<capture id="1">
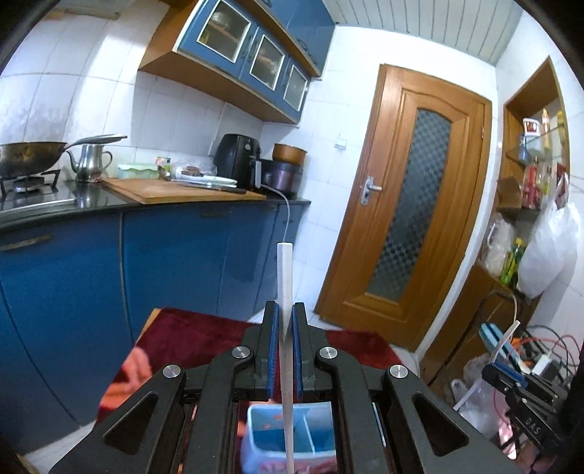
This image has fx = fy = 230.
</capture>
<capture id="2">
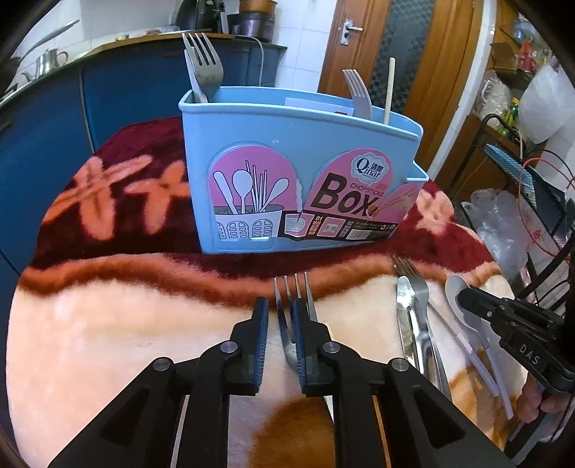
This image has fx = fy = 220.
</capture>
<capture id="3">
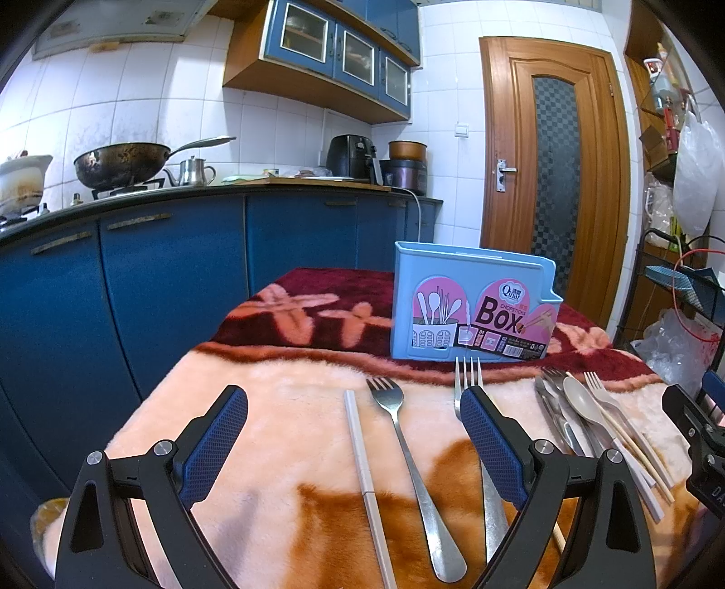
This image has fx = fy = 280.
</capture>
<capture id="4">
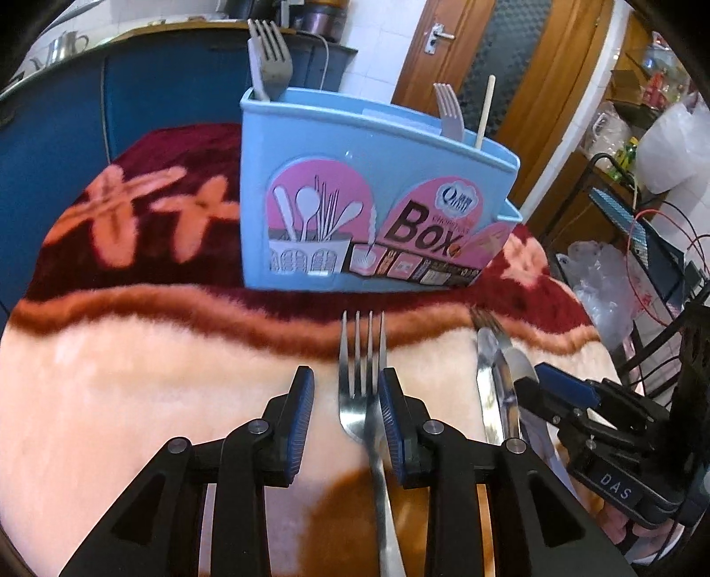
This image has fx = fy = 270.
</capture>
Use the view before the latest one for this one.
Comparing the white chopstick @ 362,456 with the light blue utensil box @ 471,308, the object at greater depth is the light blue utensil box.
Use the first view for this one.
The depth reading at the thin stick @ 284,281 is 4.9 inches.
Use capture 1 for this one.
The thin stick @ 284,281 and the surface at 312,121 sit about 63.1 inches from each other.
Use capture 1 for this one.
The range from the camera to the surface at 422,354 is 50.7 inches.
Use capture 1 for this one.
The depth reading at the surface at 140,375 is 10.1 inches.
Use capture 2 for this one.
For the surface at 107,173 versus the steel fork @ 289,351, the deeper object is the surface at 107,173.
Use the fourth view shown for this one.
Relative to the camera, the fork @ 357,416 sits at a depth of 4.9 inches.
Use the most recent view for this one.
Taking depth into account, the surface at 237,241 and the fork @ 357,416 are 5.5 inches apart.
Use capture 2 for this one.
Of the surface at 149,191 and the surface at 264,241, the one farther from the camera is the surface at 149,191.
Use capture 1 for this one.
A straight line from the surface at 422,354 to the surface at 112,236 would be 72.1 inches long.
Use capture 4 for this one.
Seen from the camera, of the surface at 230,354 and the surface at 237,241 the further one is the surface at 237,241.
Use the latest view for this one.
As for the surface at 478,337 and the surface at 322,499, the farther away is the surface at 478,337.
